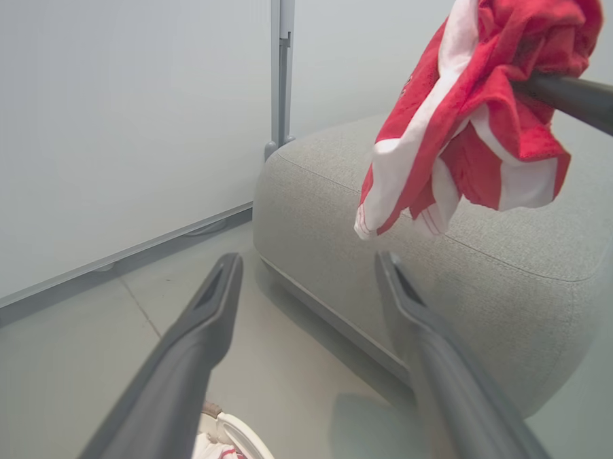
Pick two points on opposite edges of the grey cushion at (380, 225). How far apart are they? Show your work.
Physical size ≈ 51.9 cm
Edge pixels: (256, 190), (601, 287)
Apparent size = √((601 − 256)² + (287 − 190)²) = 358 px
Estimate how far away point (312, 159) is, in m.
0.559
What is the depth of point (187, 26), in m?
0.634
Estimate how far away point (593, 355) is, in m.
0.635
